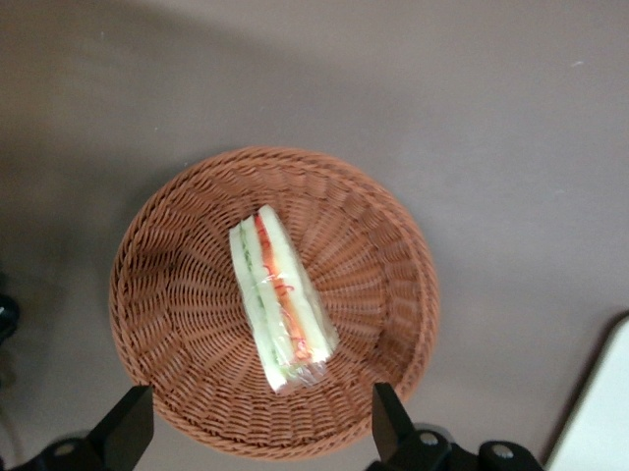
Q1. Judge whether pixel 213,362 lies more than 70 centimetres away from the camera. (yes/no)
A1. No

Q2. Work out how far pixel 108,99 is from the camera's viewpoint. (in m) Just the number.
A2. 0.360

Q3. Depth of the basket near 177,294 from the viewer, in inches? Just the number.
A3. 14.8

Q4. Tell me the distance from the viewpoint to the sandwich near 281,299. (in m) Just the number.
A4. 0.288

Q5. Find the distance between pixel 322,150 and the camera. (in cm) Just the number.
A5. 36.9

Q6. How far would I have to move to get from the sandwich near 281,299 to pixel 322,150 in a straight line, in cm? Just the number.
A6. 15.8

